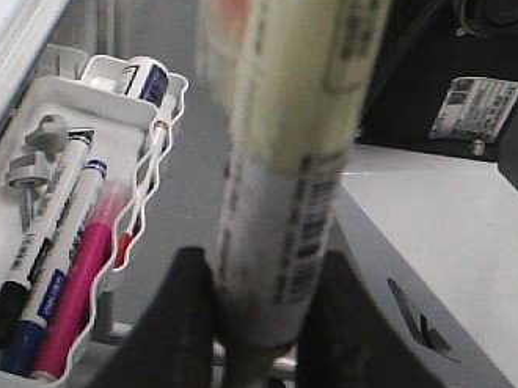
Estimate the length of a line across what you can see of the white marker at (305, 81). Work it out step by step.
True size ≈ 1.4 cm
Edge pixels: (236, 65), (366, 95)
Size in pixels = √((366 − 236)² + (95 − 65)²) = 133 px
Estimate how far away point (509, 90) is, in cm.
43.3
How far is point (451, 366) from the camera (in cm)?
44.3
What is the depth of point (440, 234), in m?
0.442
